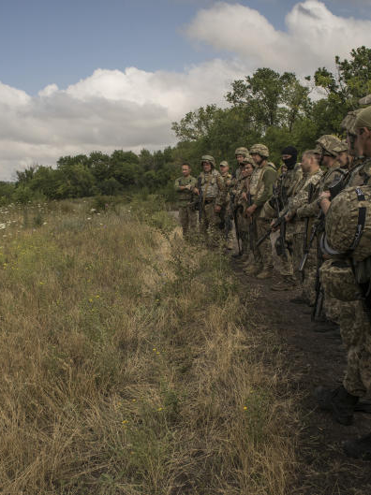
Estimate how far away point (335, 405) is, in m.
2.89
